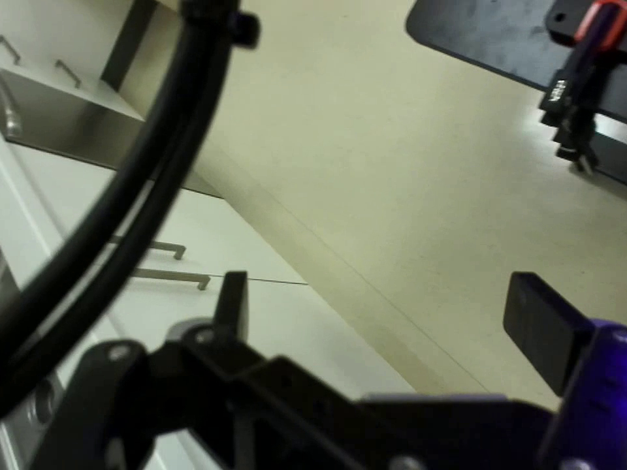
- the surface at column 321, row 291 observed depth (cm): 137.0
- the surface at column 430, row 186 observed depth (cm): 121.2
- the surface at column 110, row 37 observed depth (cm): 211.0
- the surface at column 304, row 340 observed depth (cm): 107.9
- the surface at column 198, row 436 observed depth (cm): 11.3
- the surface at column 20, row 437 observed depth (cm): 99.9
